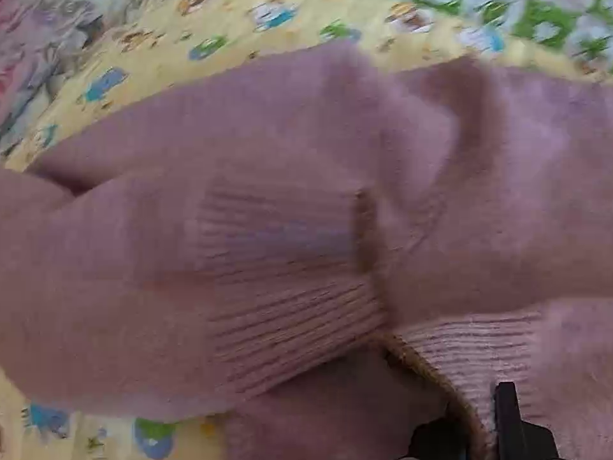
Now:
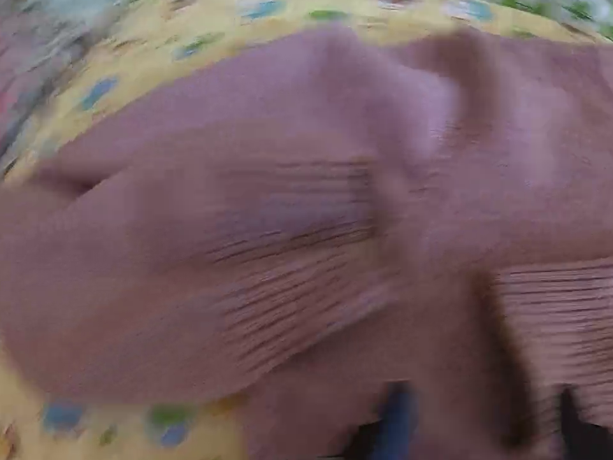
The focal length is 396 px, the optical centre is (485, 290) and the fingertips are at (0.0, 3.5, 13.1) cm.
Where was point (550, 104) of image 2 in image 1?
[550, 143]
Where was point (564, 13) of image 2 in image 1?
[578, 49]
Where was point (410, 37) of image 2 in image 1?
[421, 62]
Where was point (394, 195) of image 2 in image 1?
[390, 226]
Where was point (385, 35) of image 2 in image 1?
[397, 58]
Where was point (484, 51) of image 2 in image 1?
[490, 83]
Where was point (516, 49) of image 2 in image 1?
[523, 84]
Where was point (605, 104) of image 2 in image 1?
[604, 146]
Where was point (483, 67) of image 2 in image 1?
[487, 101]
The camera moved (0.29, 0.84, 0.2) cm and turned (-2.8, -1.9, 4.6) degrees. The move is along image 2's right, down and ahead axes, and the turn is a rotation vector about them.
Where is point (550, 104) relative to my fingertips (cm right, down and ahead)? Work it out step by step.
In image 1: (550, 143)
Lens distortion: too large to triangulate
Depth by eye ≈ 19.5 cm
Right of the camera ≈ 3.5 cm
Down from the camera ≈ -10.1 cm
Offset = (right, down, depth) - fingertips = (3.5, -10.1, 19.5) - (0.0, 3.5, 13.1) = (3.5, -13.6, 6.4) cm
Would closing now pinch that exact spot? no
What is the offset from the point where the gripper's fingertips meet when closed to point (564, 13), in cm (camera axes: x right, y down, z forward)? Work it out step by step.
In image 1: (578, 49)
Lens distortion: too large to triangulate
Depth by eye ≈ 21.7 cm
Right of the camera ≈ 5.4 cm
Down from the camera ≈ -18.9 cm
Offset = (right, down, depth) - fingertips = (5.4, -18.9, 21.7) - (0.0, 3.5, 13.1) = (5.4, -22.4, 8.6) cm
Would closing now pinch that exact spot? no
